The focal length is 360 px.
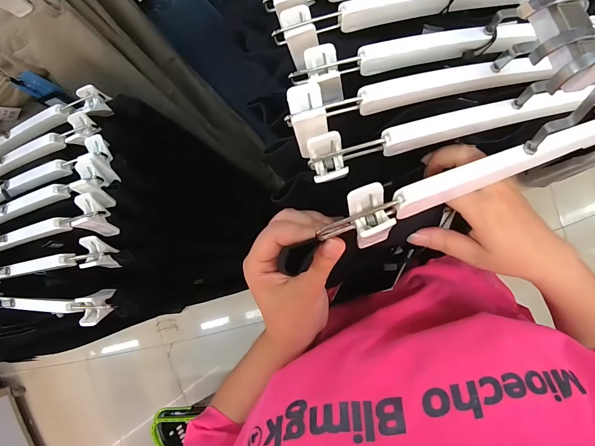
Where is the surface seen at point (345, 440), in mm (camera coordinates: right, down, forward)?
(24, 135, 194)

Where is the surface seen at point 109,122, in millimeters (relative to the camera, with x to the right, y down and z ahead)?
(-212, -107, 346)

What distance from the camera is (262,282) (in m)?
0.261

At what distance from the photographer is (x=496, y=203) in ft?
0.784

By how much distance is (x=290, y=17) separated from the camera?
241 millimetres

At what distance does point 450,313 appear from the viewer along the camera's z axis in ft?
1.042

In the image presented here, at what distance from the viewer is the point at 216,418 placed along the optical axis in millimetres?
325

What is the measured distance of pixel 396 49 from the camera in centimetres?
22.1

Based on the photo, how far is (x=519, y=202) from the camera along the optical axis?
0.811ft

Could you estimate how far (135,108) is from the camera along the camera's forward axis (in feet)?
1.215

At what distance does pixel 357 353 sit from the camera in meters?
0.251
